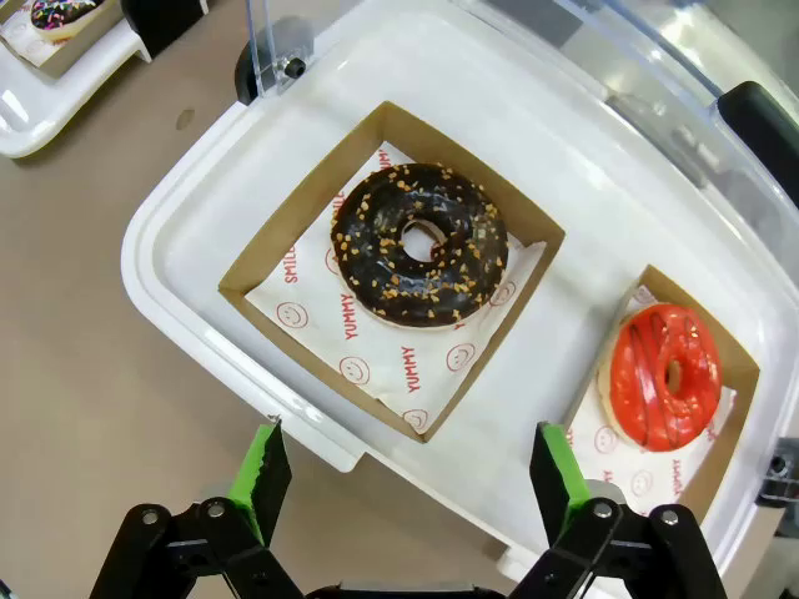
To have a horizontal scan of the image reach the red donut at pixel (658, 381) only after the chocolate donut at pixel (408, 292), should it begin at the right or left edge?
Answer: left
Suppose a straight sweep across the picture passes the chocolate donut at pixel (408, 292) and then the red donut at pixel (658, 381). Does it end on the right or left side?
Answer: right
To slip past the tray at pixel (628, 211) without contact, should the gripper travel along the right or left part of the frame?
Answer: left
